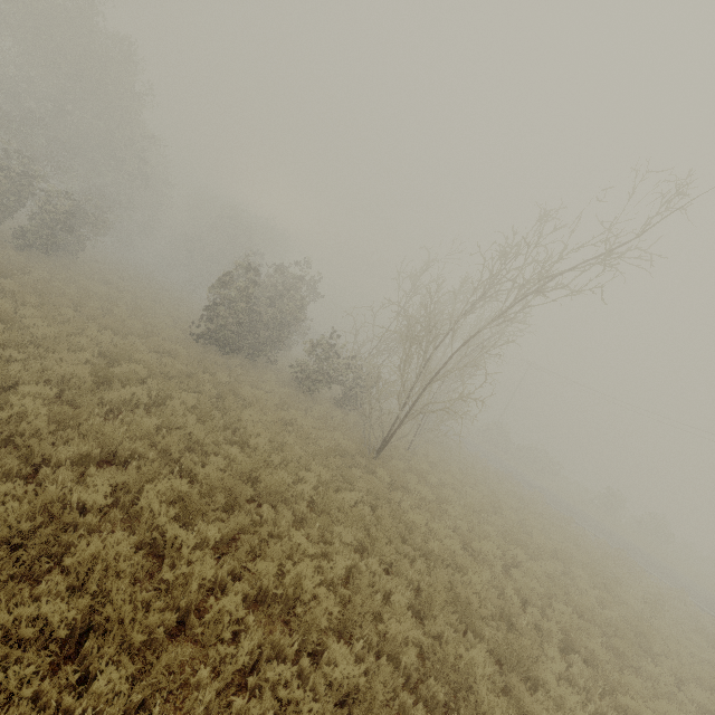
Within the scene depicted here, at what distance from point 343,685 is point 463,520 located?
862cm

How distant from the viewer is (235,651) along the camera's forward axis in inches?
154

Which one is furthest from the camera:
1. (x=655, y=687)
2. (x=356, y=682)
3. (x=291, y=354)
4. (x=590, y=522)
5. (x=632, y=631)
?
(x=291, y=354)

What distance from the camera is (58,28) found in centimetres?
2369

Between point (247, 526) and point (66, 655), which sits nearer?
point (66, 655)

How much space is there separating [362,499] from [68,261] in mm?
23763

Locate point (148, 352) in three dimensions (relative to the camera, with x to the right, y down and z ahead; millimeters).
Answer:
(-7480, -180, 12766)

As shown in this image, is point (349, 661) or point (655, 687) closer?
point (349, 661)

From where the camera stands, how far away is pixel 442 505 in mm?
12148

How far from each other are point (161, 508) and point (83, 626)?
1.69 metres

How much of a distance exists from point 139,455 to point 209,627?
3.72 meters

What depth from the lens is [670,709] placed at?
21.9ft

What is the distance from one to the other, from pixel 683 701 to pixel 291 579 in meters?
10.2

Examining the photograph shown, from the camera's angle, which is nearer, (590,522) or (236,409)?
(236,409)

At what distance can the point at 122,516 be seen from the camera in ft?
17.2

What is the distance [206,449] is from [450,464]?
16.2 m

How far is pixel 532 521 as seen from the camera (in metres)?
15.6

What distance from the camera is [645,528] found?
106 feet

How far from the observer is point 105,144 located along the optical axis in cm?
2928

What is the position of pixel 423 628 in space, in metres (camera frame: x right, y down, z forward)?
(1.15, 4.68, 6.18)

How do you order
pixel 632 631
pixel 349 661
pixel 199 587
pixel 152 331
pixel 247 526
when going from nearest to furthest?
pixel 349 661 → pixel 199 587 → pixel 247 526 → pixel 632 631 → pixel 152 331

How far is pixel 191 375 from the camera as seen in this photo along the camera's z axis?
43.2 ft
